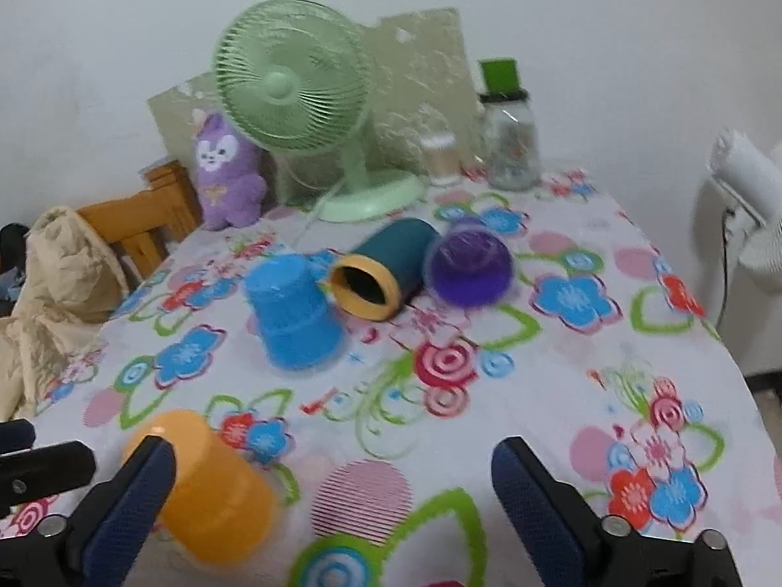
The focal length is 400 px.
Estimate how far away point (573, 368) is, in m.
0.243
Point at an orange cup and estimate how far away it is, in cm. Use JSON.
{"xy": [221, 507], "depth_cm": 17.8}
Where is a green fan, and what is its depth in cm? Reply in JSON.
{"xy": [294, 68], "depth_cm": 39.6}
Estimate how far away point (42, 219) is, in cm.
78.4
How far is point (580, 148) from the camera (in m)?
0.541
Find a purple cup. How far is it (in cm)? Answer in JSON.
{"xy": [467, 269], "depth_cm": 32.4}
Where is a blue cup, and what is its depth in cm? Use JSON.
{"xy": [301, 331], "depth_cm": 30.0}
